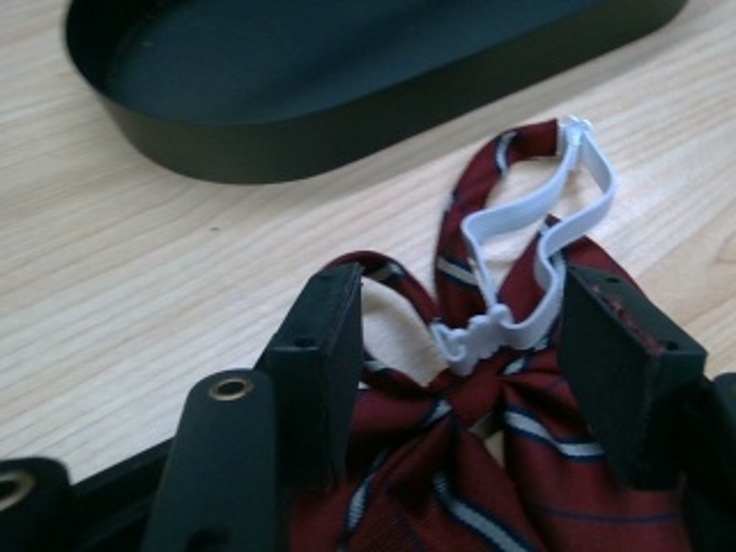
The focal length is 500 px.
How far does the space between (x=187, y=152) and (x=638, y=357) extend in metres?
0.164

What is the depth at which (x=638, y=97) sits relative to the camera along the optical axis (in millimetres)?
195

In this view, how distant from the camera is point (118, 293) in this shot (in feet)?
0.574

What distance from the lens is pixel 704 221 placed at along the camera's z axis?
163mm

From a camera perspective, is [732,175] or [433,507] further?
[732,175]

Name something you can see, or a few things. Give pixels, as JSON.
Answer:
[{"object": "white plastic neck strap", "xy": [537, 231]}]

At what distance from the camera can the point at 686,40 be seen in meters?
0.210

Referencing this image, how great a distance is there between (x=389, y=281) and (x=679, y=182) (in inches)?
4.47

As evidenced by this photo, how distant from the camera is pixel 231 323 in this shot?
0.165 m

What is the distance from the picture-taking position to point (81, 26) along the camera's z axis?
8.39 inches

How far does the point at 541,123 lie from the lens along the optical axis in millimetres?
184

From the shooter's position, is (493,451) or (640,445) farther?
(493,451)

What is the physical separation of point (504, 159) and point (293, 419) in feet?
0.453

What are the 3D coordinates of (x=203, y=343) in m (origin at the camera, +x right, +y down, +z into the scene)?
(-0.051, 0.021, 0.162)

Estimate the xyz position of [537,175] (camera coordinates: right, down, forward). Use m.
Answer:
(0.063, -0.037, 0.181)

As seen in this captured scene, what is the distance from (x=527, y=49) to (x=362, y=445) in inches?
6.23

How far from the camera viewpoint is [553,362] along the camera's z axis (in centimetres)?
12.4

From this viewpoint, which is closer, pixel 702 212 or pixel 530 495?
pixel 530 495
